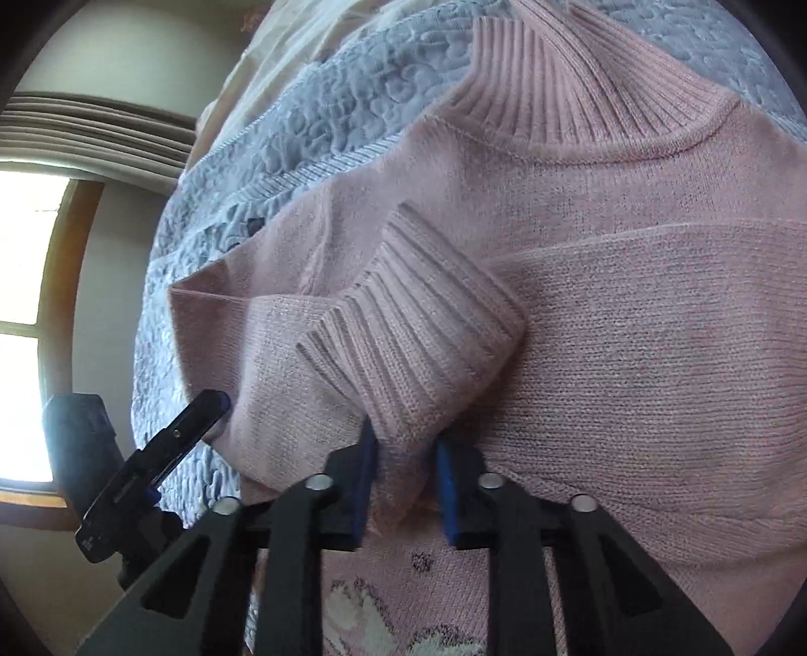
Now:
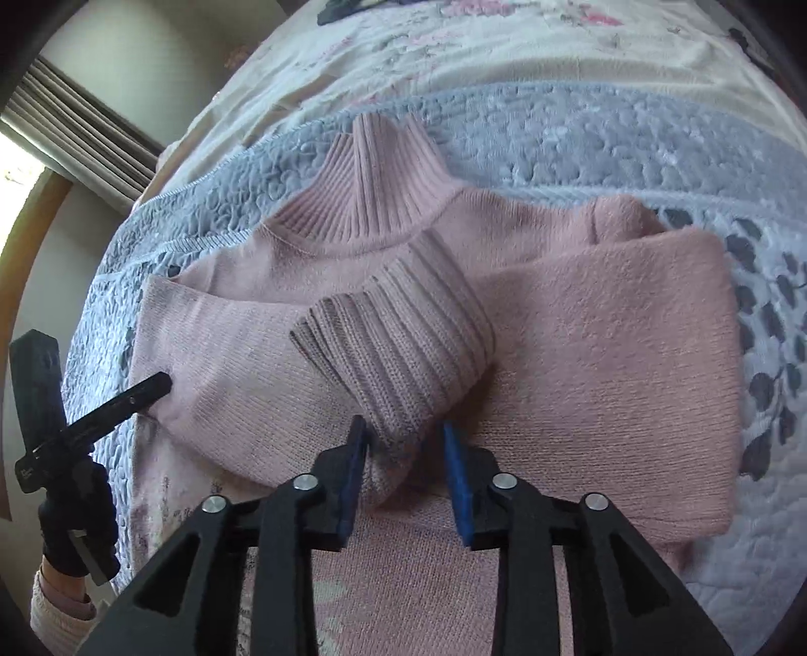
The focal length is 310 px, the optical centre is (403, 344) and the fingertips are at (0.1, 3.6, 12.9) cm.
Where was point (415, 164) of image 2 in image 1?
[637, 53]
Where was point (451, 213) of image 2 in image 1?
[732, 127]
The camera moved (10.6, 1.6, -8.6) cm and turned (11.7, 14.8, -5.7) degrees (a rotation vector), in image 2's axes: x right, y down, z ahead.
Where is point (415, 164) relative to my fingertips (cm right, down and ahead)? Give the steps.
Match in image 1: (637, 53)
Lens distortion: too large to triangulate
Depth by eye ≈ 21.6 cm
Right of the camera ≈ 0.9 cm
Down from the camera ≈ -14.2 cm
Offset = (right, down, depth) − fingertips = (0.9, -14.2, 21.6) − (0.1, 3.6, 12.9) = (0.8, -17.8, 8.7) cm
Between the fingers? no
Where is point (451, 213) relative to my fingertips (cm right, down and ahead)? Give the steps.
Match in image 1: (732, 127)
Lens distortion: too large to triangulate
Depth by eye ≈ 18.4 cm
Right of the camera ≈ 3.1 cm
Down from the camera ≈ -8.3 cm
Offset = (right, down, depth) − fingertips = (3.1, -8.3, 18.4) − (0.1, 3.6, 12.9) = (3.0, -11.9, 5.5) cm
Between the fingers? no
